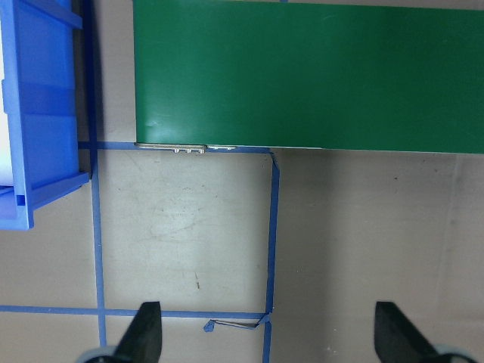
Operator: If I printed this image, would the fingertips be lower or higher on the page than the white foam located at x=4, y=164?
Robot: Lower.
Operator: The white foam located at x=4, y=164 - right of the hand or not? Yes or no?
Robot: No.
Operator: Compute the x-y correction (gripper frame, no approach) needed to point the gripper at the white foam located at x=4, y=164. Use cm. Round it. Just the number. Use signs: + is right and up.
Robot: -31, 5
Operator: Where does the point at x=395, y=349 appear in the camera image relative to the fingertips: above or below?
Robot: Below.
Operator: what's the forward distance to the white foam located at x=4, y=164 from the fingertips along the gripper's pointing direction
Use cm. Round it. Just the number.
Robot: 28
